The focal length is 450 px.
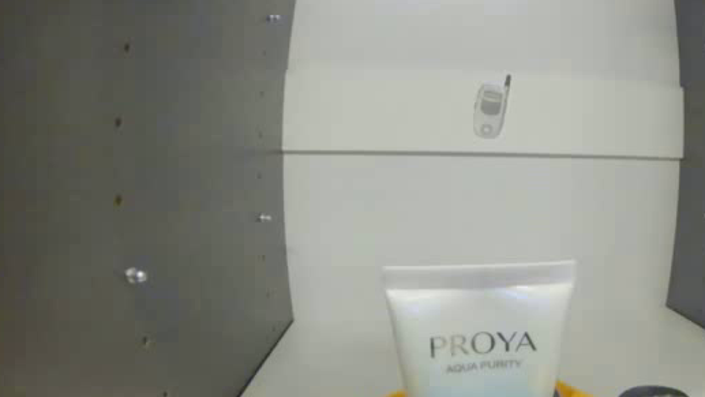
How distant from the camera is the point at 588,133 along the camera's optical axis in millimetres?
347

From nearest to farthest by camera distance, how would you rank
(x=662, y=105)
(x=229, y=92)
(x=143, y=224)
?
1. (x=143, y=224)
2. (x=229, y=92)
3. (x=662, y=105)

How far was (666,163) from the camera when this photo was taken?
0.337 metres

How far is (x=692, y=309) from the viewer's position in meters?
0.304

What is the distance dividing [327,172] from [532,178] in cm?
18.5

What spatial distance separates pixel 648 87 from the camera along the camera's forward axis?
0.331 m

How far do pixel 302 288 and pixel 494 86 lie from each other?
0.920 ft

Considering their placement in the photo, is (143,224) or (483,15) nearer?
(143,224)

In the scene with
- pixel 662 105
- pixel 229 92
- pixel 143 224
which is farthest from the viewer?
pixel 662 105

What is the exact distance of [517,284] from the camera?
10.5cm

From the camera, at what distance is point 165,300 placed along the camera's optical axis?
7.95 inches

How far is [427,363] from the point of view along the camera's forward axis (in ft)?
0.354

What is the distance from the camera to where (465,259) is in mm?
376

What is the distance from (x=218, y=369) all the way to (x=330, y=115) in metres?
0.255

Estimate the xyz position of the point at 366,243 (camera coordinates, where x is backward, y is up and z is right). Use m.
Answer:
(-0.391, -0.046, 0.011)

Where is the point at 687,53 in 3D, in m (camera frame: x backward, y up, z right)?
(-0.306, 0.166, 0.320)

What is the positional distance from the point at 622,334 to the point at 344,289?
0.865 ft

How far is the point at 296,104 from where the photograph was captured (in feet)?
1.274

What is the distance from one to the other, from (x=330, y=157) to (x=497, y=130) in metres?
0.152

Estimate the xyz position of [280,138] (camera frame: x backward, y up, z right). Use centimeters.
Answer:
(-38.6, 6.0, -6.7)

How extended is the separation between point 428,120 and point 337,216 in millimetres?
127

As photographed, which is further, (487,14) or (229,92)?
(487,14)
